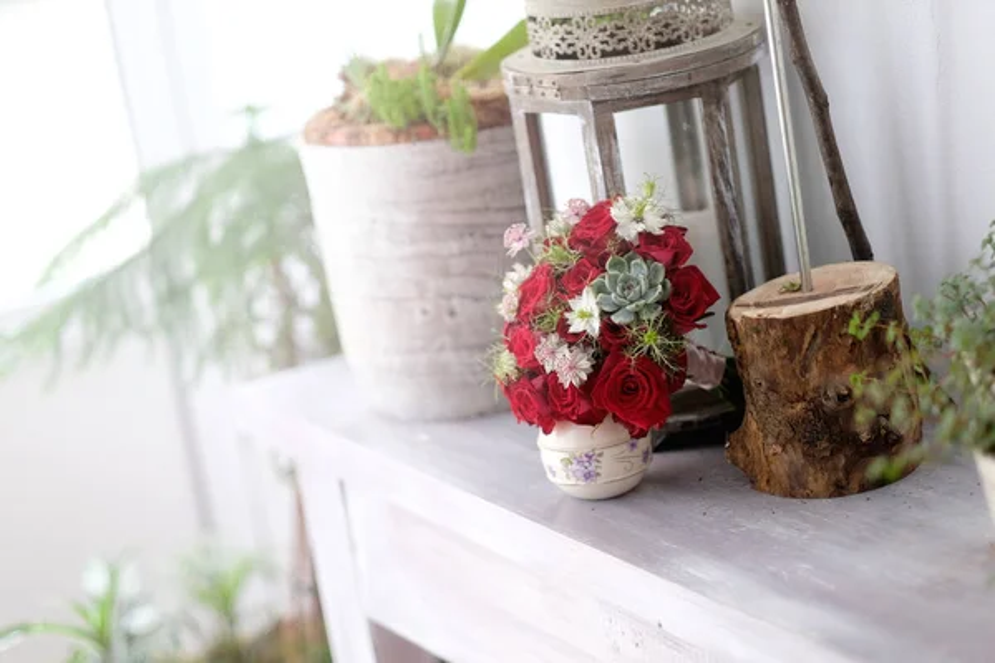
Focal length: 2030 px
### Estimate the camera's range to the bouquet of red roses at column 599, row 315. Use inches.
That's 63.4 in.

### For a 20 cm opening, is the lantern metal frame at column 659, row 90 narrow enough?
no

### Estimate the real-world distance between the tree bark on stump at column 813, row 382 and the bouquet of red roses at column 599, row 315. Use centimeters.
Estimated: 17.5 cm.

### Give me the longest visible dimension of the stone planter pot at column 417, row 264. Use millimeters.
It comes to about 254 mm.

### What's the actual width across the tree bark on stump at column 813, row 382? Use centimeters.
Probably around 15.1 cm.

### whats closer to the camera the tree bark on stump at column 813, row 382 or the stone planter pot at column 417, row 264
Looks like the tree bark on stump.

